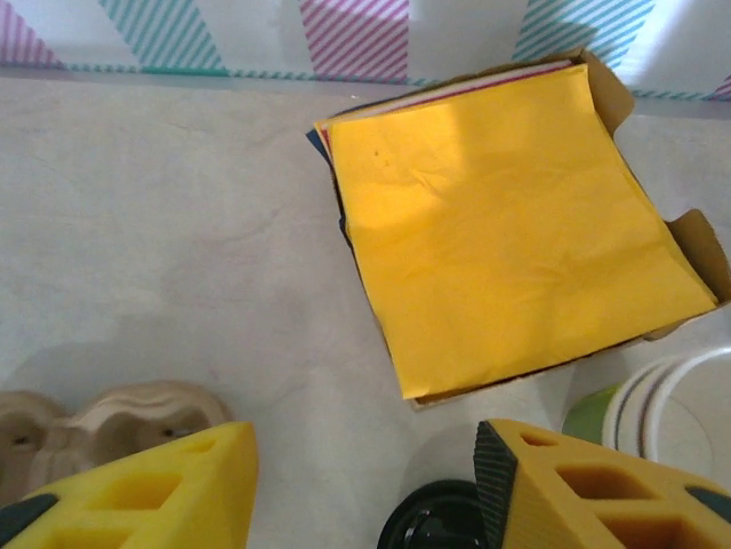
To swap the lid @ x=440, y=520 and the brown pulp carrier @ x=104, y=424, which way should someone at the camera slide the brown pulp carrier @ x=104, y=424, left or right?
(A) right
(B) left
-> A
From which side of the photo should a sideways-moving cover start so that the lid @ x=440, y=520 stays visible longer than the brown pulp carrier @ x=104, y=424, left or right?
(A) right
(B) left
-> B
